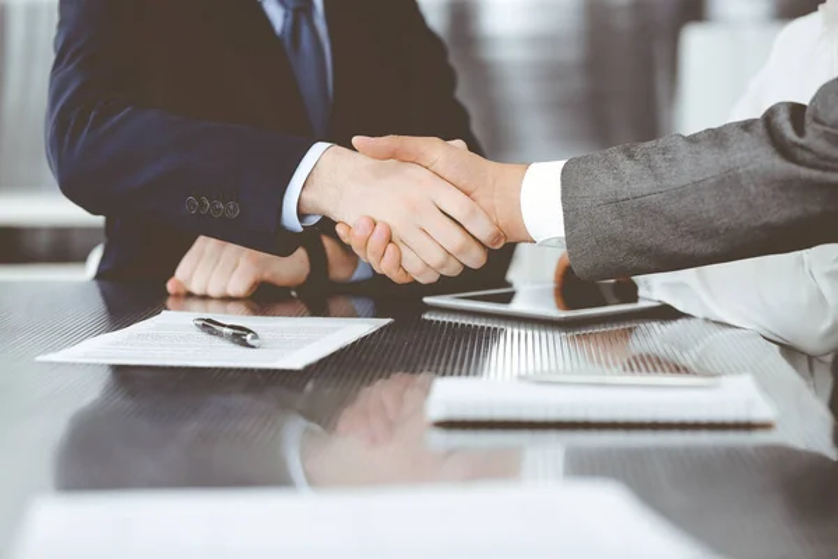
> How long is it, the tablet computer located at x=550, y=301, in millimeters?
Approximately 248 millimeters.
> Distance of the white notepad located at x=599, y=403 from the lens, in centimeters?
It's roughly 105.5 centimeters from the lens.
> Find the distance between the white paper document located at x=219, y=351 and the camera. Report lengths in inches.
51.1 inches, roughly.
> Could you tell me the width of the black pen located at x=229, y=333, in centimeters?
That'd be about 1.4 centimeters.
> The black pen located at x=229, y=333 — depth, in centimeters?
135.3 centimeters.
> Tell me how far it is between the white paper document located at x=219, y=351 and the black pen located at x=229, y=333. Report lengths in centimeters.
Somewhere around 5.8 centimeters.
